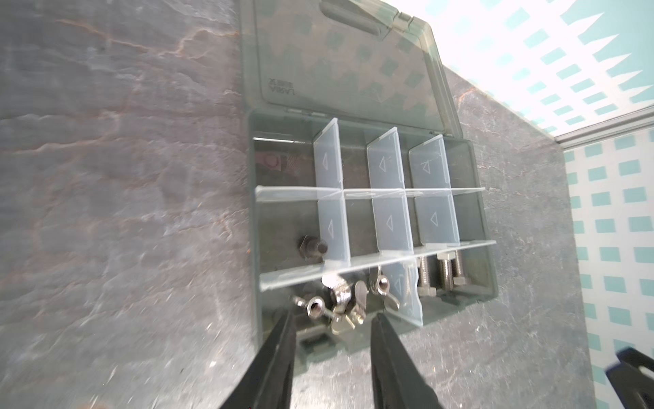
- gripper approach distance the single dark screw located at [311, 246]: 11.7 cm.
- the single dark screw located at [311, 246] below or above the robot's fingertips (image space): Above.
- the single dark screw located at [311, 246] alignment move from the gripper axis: 1.7 cm to the left, 5.1 cm down.
